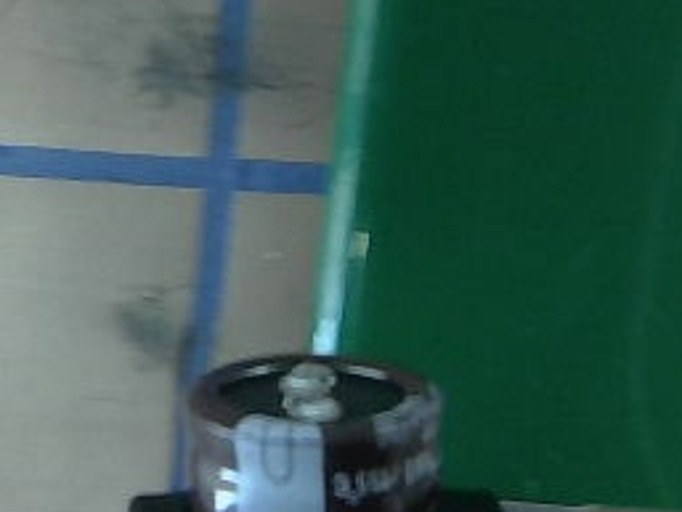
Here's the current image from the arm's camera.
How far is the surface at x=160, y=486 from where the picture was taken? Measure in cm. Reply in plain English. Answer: From the viewpoint of this photo, the surface at x=160, y=486 is 41.6 cm away.
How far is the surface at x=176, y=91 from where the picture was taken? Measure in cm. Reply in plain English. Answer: From the viewpoint of this photo, the surface at x=176, y=91 is 38.5 cm away.
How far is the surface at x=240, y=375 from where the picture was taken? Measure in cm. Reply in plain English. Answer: From the viewpoint of this photo, the surface at x=240, y=375 is 15.5 cm away.
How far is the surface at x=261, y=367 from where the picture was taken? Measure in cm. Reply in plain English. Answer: From the viewpoint of this photo, the surface at x=261, y=367 is 15.8 cm away.
